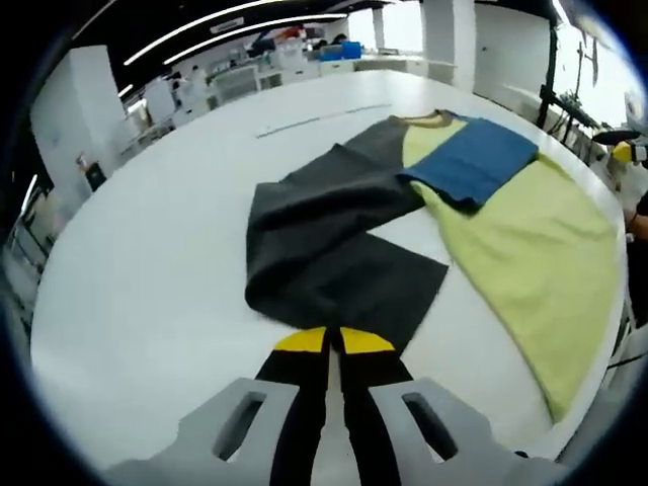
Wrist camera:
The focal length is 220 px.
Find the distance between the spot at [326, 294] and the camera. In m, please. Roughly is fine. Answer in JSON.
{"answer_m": 0.14}
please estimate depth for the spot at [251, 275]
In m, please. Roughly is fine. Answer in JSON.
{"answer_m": 0.15}
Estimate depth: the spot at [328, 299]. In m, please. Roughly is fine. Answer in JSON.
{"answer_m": 0.14}
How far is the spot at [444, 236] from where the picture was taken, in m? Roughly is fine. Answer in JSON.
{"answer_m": 0.16}
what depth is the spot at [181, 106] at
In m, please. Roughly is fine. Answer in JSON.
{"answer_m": 1.45}
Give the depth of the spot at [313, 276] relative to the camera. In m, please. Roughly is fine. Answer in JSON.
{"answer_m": 0.15}
